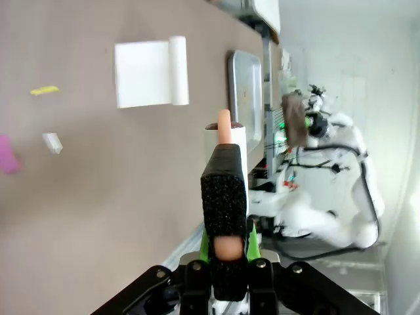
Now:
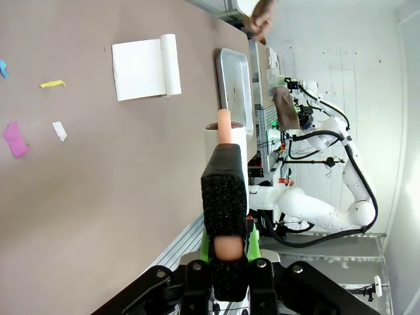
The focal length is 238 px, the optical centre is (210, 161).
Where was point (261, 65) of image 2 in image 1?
[273, 66]
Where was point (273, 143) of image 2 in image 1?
[280, 146]
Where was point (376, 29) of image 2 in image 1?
[390, 37]
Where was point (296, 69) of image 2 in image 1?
[308, 72]
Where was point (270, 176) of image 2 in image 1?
[274, 178]
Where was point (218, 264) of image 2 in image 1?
on the gripper
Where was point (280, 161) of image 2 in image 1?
[285, 164]
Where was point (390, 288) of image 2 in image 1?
[388, 296]
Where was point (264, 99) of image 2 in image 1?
[274, 100]
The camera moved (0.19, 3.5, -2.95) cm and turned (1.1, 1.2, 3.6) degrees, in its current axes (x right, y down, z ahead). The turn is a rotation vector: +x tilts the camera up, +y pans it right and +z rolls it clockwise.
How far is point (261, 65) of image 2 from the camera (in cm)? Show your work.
Same point in image 1: (273, 66)
Lens distortion: too large to triangulate
Estimated depth ≈ 202.4 cm
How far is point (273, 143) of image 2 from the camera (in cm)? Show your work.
Same point in image 1: (280, 146)
Lens distortion: small
Without the rotation = (280, 146) rotated by (-1.1, -1.2, -3.6) degrees = (274, 146)
Shift in y = 146 - 143 = 3 px, too small to triangulate
Estimated depth ≈ 219.5 cm
